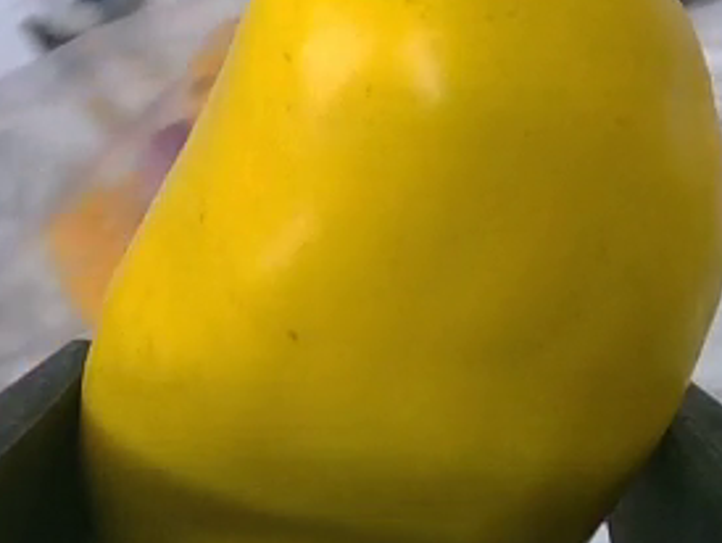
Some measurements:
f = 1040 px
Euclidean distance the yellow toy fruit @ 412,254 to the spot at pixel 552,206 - 0.013 m
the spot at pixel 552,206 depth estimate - 0.090 m
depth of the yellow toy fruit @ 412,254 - 0.090 m
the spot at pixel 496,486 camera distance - 0.102 m
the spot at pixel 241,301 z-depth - 0.096 m
